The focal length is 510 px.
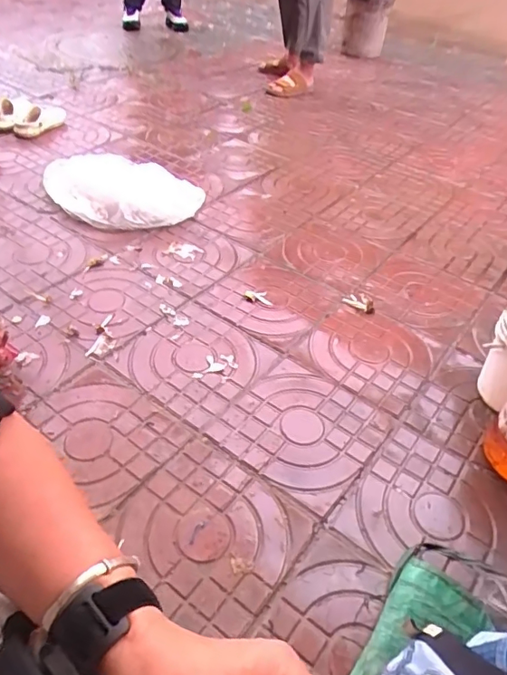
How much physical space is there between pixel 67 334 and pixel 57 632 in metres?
1.002

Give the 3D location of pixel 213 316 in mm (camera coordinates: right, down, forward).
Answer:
(-105, -56, 1319)

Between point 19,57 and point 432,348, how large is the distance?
2.188 m

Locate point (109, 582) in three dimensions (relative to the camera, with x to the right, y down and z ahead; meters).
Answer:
(-0.087, 0.148, 0.306)

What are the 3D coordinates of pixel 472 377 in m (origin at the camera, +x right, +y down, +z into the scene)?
(0.524, 0.097, 1.212)

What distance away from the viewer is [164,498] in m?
0.954

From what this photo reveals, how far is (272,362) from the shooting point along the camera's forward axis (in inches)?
48.15

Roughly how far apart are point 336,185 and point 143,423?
44.00 inches

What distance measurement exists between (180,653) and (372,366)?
1.023 m

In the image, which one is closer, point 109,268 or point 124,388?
point 124,388

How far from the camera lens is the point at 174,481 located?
98.3 cm

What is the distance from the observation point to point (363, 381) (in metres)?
1.204

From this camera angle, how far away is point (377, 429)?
1.108 metres

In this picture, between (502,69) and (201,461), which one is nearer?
(201,461)

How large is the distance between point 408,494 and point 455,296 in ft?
2.198

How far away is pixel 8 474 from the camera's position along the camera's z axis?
0.334m

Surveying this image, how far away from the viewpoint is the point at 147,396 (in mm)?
1115

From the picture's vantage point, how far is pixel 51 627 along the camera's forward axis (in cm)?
29.6

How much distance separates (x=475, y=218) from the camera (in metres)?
1.659

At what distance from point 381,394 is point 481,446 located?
234 millimetres

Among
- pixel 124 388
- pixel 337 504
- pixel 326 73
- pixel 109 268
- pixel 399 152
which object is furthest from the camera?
pixel 326 73

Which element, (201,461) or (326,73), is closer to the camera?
(201,461)

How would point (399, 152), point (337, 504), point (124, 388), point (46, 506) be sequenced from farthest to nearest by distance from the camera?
point (399, 152)
point (124, 388)
point (337, 504)
point (46, 506)
